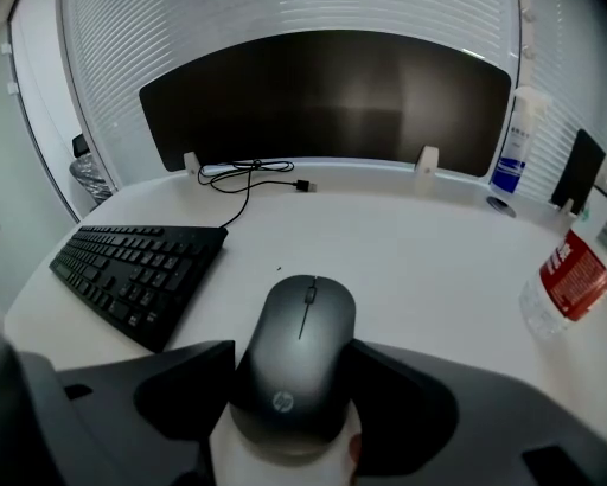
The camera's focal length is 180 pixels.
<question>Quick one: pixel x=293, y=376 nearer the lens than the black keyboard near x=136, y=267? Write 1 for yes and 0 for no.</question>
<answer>1</answer>
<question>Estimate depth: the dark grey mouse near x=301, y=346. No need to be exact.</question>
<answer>about 3 in</answer>
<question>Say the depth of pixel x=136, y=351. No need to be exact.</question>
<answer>about 4 in</answer>
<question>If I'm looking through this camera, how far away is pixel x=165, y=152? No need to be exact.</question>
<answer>about 15 in</answer>
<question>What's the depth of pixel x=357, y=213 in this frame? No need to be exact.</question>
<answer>about 9 in</answer>
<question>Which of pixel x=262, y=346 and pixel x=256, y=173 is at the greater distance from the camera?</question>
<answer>pixel x=256, y=173</answer>
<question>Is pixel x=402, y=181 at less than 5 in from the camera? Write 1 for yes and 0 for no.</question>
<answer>0</answer>
